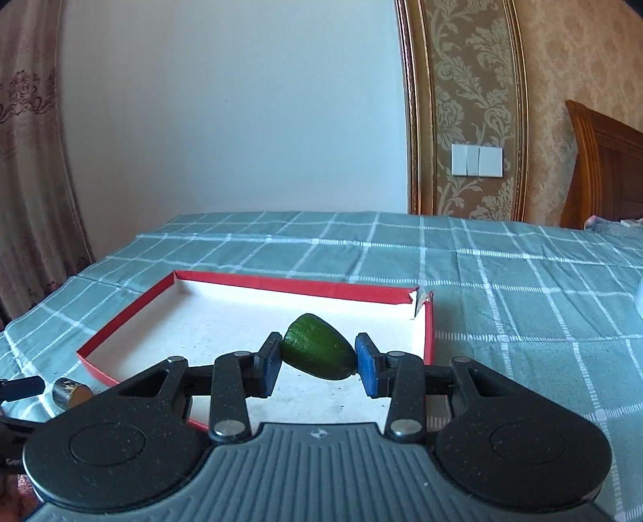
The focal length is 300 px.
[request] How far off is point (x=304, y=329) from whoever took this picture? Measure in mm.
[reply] About 127 mm.
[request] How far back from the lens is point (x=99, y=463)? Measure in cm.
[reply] About 3.6 cm.
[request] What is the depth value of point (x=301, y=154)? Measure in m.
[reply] About 0.818 m.
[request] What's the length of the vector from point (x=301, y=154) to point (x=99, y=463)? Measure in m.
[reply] About 0.861 m.
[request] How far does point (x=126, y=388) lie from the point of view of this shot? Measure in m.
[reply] About 0.068 m.
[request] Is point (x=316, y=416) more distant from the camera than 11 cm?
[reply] Yes.
